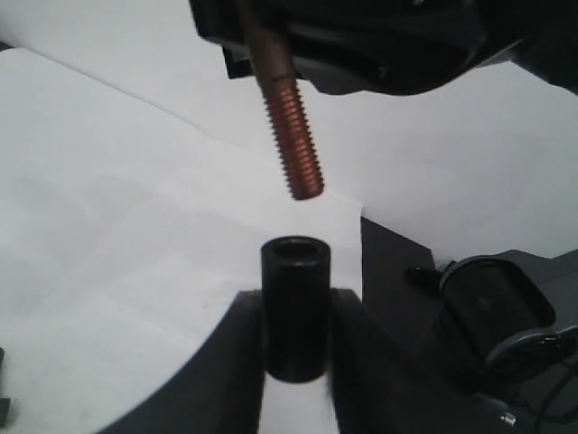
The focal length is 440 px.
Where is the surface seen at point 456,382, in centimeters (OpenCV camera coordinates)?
(14.7, 16.2, 39.6)

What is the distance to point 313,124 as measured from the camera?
0.658m

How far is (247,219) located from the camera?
1.848ft

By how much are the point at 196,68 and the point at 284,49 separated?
0.572 m

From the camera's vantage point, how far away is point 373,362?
0.263 feet

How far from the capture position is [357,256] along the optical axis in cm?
60.5

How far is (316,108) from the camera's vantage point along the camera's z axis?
0.645m

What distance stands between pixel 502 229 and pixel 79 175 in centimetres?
59.4

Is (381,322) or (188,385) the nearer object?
(188,385)

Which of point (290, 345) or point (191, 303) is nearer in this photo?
point (290, 345)

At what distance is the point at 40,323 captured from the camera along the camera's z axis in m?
0.341

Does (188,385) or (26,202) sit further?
(26,202)

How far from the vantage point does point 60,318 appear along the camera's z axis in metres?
0.350

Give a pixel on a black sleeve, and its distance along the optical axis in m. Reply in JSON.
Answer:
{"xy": [297, 270], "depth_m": 0.100}

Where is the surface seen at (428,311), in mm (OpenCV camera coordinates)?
(180, 148, 582)

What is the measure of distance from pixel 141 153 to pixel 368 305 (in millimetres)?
347

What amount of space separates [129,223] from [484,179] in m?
0.490

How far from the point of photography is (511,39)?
5.45 inches
